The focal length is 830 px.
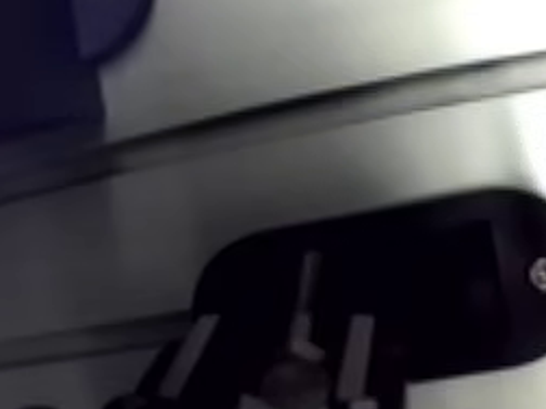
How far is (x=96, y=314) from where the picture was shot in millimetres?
241

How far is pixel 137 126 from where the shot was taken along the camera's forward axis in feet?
0.752

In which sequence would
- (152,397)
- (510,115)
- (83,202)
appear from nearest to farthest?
(152,397)
(510,115)
(83,202)

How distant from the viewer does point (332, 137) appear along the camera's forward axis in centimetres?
21.5

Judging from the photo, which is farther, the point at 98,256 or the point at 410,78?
the point at 98,256

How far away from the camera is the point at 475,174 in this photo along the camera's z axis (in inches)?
8.13

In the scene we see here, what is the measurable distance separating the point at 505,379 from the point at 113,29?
0.141 meters

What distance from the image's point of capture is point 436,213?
0.204m

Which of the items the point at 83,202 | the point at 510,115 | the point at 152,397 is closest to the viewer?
the point at 152,397

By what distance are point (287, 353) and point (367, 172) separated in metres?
0.061

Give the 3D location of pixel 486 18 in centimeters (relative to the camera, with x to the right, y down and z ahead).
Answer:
(5.2, -4.7, 20.0)

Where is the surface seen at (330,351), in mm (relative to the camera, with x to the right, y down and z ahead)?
(13, 34, 188)

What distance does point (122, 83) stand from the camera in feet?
0.753

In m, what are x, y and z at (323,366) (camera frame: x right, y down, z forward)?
(0.010, 0.034, 0.173)

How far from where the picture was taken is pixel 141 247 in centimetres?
23.4

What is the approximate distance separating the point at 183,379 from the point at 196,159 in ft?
0.291

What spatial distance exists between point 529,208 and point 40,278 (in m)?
0.144

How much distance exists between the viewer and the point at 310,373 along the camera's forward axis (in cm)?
17.1

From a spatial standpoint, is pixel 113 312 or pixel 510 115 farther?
pixel 113 312

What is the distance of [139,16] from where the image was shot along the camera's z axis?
220mm

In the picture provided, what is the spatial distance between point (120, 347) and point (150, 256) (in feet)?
0.104

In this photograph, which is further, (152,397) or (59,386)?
(59,386)

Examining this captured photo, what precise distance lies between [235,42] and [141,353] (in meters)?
0.092
